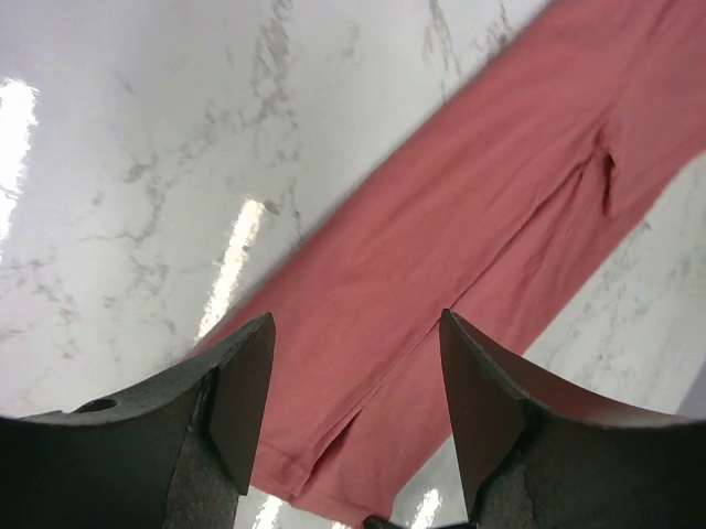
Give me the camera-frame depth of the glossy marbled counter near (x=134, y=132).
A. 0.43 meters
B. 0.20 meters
B. 0.20 meters
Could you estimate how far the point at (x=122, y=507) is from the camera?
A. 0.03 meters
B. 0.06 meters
B. 0.06 meters
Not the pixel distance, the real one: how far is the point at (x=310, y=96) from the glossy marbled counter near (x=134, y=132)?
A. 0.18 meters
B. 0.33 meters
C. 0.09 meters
C. 0.09 meters
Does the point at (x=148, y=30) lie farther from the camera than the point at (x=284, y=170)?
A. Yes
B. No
B. No
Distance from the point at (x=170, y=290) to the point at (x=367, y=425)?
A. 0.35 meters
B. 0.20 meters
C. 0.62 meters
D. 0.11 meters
B. 0.20 meters
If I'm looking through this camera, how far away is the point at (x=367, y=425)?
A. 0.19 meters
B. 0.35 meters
B. 0.35 meters
